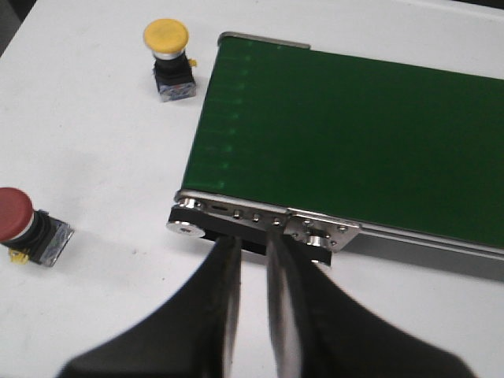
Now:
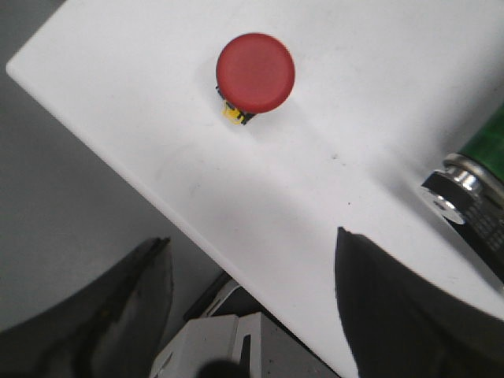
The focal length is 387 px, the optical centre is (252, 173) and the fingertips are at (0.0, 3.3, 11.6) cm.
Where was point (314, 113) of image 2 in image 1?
[104, 230]
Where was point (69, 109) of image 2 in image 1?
out of view
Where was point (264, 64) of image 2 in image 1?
[5, 205]
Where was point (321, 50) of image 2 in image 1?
[89, 189]
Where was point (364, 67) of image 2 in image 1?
[126, 183]
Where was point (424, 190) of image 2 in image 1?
[169, 224]
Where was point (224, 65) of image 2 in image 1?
out of view
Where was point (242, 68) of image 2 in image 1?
out of view
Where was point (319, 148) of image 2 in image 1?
[119, 252]
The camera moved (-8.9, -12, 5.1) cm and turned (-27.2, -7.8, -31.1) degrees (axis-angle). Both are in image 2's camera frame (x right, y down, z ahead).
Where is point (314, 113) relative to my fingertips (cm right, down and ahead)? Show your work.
In image 1: (104, 230)
Lens distortion: small
With the camera's turn undone = (104, 230) rotated by (27.2, 7.8, 31.1) degrees = (193, -25)
Disparity in y = -25 - 113 = -138 px
Pixels from centre = -25 - 173 = -198 px
Depth = (focal length * move down - pixels from centre * move ahead) / disparity = (387 * (-12) - (-198) * 5.1) / (-138) = (-4644 - (-1009.8)) / (-138) = -3634.2 / (-138) = 26.3 cm
Right of the camera = (x - centre x) * depth / focal length = (314 - 252) * 26.3 / 387 = 4.2 cm
Down from the camera = (y - centre y) * depth / focal length = (113 - 173) * 26.3 / 387 = -4.1 cm
From the fingertips = (right, down, depth) - fingertips = (4.2, -4.1, 26.3) - (0.0, 3.3, 11.6) = (4.2, -7.4, 14.7) cm
Between the fingers? no
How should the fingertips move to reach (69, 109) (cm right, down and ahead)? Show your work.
In image 1: out of view, so can't triangulate
Depth by eye ~ 25.8 cm
Right of the camera ~ -12.0 cm
Down from the camera ~ -4.2 cm
From the fingertips = (right, down, depth) - fingertips = (-12.0, -4.2, 25.8) - (0.0, 3.3, 11.6) = (-12.0, -7.5, 14.2) cm
Between the fingers? no
